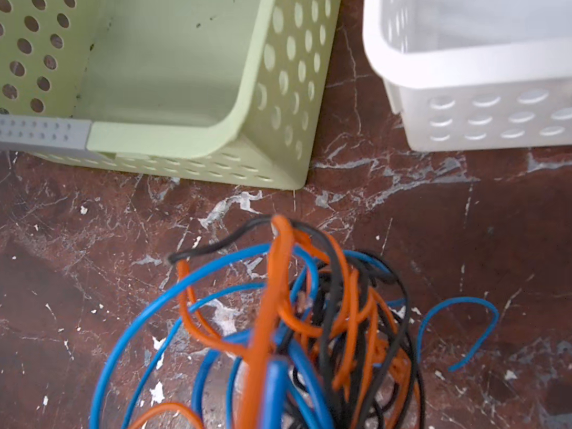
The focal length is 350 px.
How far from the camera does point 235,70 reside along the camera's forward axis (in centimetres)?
23.3

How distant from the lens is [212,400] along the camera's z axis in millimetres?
192

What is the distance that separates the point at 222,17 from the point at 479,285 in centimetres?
21.9

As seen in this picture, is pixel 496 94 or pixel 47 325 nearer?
pixel 496 94

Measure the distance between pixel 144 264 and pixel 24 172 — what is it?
0.444ft

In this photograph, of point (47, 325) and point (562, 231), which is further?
point (47, 325)

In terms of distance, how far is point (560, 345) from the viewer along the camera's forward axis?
13.5 centimetres

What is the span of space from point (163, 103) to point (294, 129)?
12.0 cm

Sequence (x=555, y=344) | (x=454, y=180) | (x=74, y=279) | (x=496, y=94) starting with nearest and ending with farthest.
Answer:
(x=496, y=94) → (x=555, y=344) → (x=454, y=180) → (x=74, y=279)

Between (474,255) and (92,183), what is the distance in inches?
9.69

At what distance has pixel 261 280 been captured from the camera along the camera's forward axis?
0.648 feet

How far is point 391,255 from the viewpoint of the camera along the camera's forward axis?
0.565ft

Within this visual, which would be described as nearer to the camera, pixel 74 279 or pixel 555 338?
pixel 555 338

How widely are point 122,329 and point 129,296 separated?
0.061 ft

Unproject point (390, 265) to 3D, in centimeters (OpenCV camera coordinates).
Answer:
(4.8, 2.2, 15.6)

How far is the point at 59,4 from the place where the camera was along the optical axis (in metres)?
0.273

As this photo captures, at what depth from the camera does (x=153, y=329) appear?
217mm

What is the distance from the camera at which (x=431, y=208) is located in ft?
0.556

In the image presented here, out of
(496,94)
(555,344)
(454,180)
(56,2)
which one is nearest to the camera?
(496,94)

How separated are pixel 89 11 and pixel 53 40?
0.034 meters

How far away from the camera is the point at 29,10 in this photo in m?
0.258

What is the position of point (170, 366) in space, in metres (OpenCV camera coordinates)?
(-0.064, 0.081, 0.208)

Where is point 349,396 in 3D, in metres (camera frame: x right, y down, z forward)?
(0.015, 0.040, 0.081)
